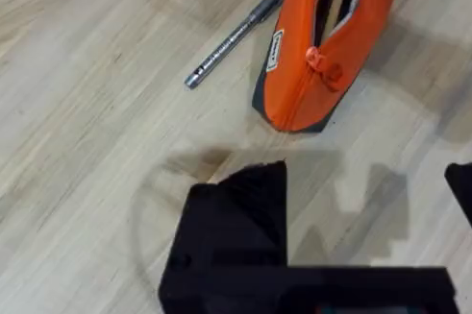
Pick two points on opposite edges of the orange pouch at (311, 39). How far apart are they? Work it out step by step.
Physical size: about 8.4 cm
Opposite edges: (276, 27), (366, 58)
Apparent size = sqrt((366 - 276)^2 + (58 - 27)^2) = 95 px
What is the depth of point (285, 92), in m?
0.289
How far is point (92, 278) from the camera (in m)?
0.319
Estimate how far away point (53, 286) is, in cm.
31.5
